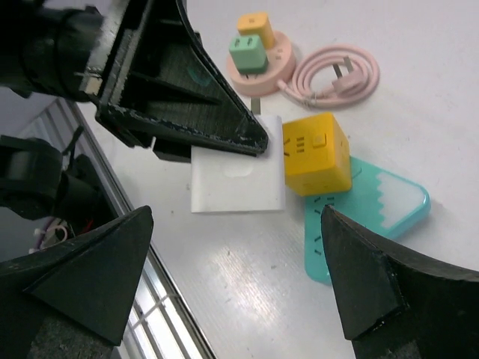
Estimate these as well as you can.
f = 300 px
If a torch held at the camera lights two identical objects, which ends up lit more strongly, the white adapter block at column 230, row 182 or the plug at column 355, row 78?
A: the white adapter block
B: the plug
Answer: A: the white adapter block
Which way, right or left, would the plug travel in the picture if someone kicked it straight at the white adapter block at column 230, row 182?
A: left
B: right
Answer: A: left
Listing the plug and the white adapter block at column 230, row 182 by position from left to right, someone accidentally reversed the order. Which ended up last, the white adapter block at column 230, row 182 or the plug?
A: the plug
B: the white adapter block
Answer: B: the white adapter block
Should the photographer's focus distance for the white adapter block at column 230, row 182 be set nearer or farther compared with that for the plug?
A: nearer
B: farther
Answer: A: nearer
From the camera's view, which side of the yellow cube at column 316, row 145, right or left, is farther from the gripper?
A: left
B: right
Answer: B: right
